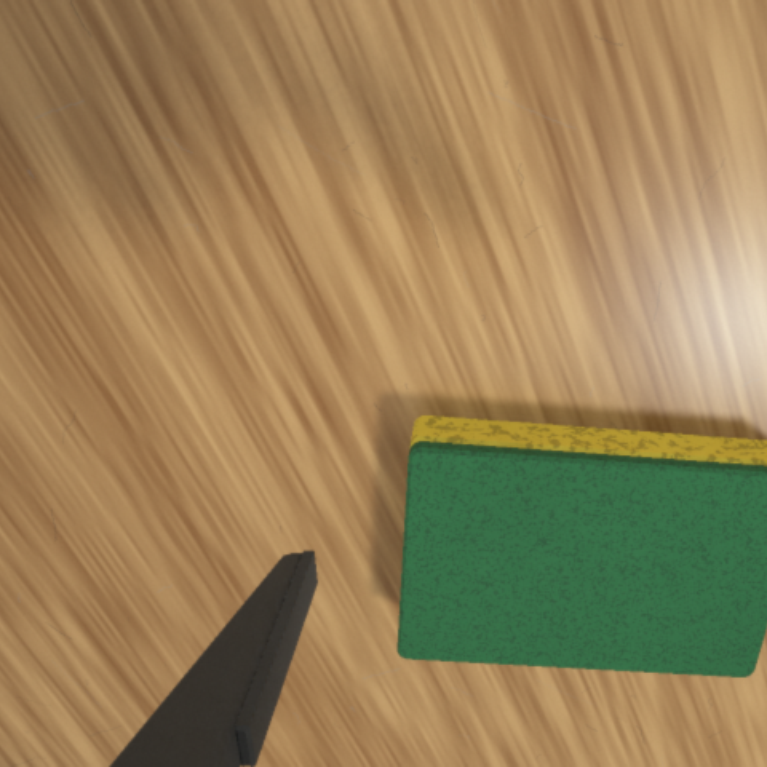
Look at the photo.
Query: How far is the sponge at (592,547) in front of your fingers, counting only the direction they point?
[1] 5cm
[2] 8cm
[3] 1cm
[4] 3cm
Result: 2
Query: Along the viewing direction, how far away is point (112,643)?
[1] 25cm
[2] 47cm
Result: 1
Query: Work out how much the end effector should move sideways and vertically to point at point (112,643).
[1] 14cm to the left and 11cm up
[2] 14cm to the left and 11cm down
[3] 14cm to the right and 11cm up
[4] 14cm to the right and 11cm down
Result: 2
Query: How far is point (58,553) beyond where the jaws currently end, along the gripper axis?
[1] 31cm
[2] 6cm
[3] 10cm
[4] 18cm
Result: 3
